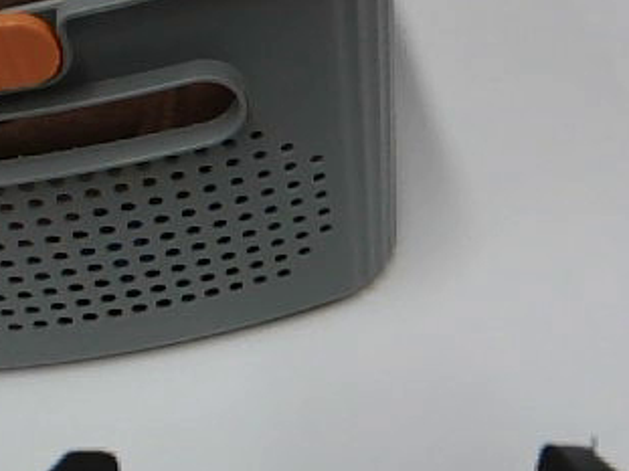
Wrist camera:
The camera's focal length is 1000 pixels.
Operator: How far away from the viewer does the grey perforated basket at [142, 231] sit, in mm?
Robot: Estimated at 376mm.
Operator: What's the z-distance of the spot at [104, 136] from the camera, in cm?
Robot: About 34.8cm.
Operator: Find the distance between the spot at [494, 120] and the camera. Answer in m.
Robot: Maybe 0.517m.
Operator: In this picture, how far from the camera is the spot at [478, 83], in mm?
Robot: Roughly 538mm.
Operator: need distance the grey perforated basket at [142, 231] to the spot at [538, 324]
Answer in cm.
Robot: That's roughly 17.5cm.
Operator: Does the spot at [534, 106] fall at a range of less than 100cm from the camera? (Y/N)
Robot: Y
